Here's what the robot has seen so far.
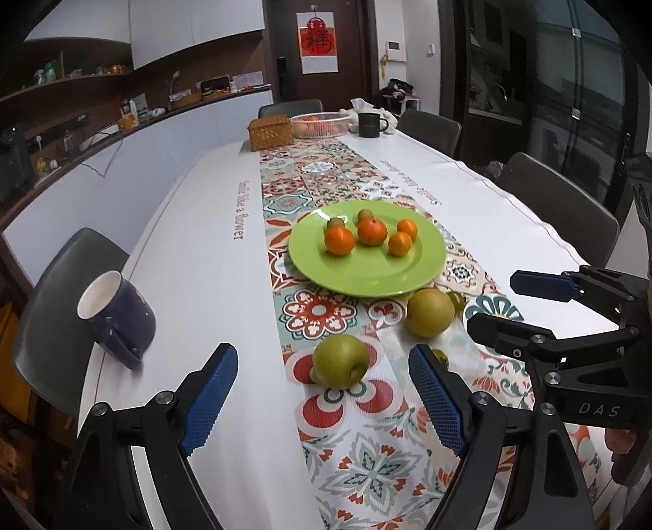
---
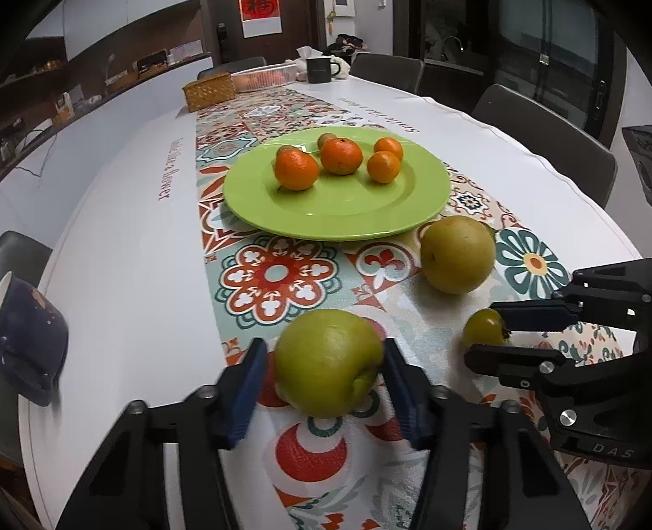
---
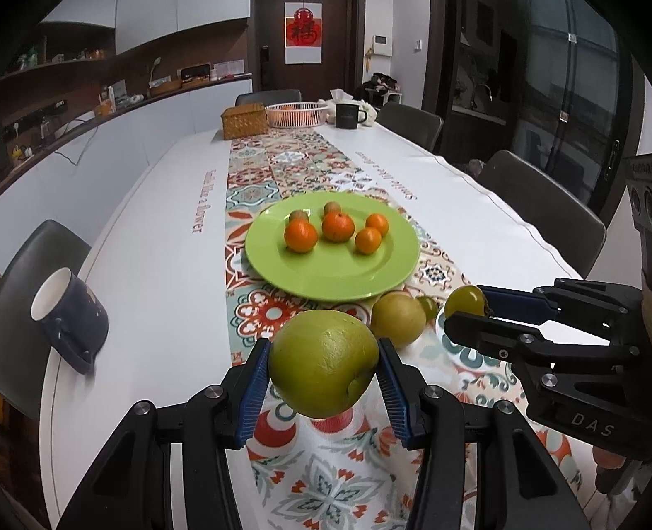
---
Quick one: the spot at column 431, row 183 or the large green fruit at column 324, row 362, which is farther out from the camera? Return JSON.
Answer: {"result": "spot at column 431, row 183"}
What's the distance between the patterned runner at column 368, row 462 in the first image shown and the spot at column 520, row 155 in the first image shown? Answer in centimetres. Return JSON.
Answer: {"result_cm": 72.6}
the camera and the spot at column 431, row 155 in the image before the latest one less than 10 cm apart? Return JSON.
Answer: {"result": false}
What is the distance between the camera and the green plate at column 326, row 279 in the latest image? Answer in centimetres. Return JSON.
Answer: {"result_cm": 27.4}
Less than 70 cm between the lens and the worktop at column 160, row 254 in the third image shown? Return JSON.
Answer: {"result": true}
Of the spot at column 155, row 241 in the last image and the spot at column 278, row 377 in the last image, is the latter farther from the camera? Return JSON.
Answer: {"result": false}
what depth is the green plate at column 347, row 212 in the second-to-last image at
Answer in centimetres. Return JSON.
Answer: {"result_cm": 20.3}
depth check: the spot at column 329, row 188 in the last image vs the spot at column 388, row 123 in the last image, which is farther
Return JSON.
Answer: {"result": "spot at column 388, row 123 in the last image"}
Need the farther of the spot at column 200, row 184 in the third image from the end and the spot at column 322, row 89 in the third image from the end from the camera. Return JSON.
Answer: {"result": "spot at column 322, row 89 in the third image from the end"}
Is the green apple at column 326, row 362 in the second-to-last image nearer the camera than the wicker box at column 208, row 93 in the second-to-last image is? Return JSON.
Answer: {"result": true}
